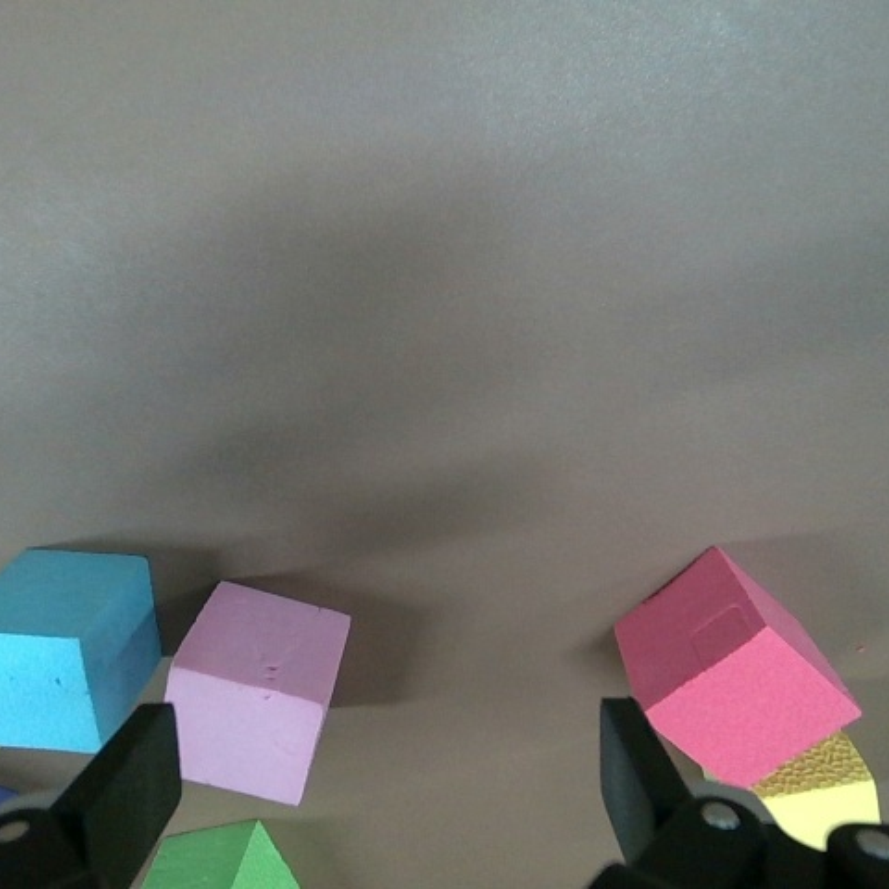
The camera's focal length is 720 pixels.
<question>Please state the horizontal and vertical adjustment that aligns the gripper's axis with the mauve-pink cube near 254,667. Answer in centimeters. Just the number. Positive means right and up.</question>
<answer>[-6.2, -4.3]</answer>
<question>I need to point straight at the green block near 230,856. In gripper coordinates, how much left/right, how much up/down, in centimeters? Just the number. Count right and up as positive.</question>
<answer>[-9.6, -17.9]</answer>
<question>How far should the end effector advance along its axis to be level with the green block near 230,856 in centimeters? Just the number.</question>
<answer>19.2</answer>
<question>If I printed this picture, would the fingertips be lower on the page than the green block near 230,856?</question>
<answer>no</answer>
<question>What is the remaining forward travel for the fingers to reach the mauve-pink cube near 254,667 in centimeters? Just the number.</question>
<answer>12.1</answer>
